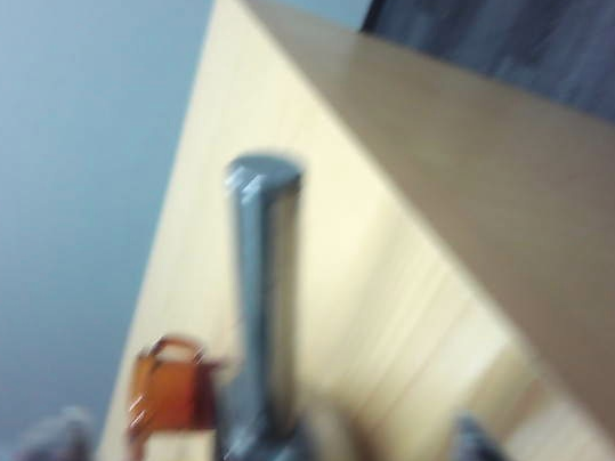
Tell me how far into the scene the spot at [381, 118] sits, measured from the camera. Answer: I'd estimate 1.0 feet.
Distance of the spot at [103, 244] from the lens? Answer: Estimated at 6.4 feet.
Can you tell how far the spot at [116, 444] is from the camera? Answer: That's 2.5 feet.
